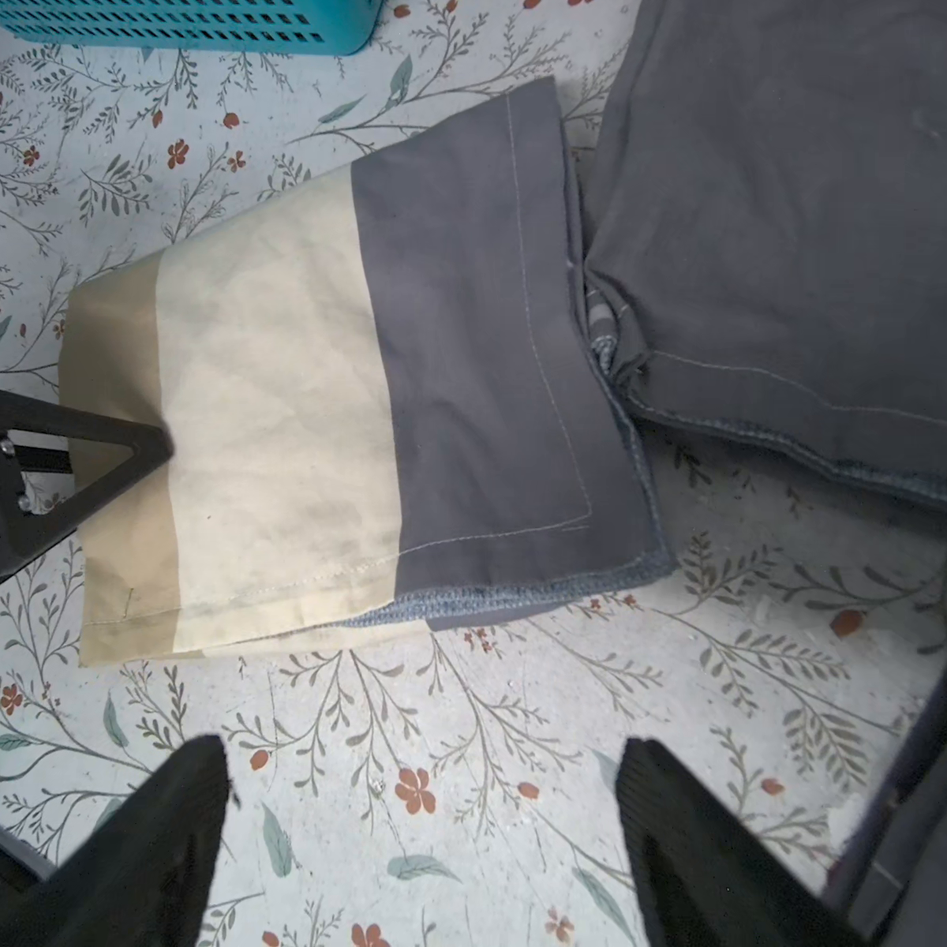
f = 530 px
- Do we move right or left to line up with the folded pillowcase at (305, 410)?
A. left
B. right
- A.
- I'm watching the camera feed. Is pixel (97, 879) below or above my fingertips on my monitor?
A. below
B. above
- A.
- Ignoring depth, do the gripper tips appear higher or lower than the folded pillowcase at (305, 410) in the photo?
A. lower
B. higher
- A.
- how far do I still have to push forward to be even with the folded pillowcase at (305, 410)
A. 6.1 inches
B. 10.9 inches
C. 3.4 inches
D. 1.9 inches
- A.
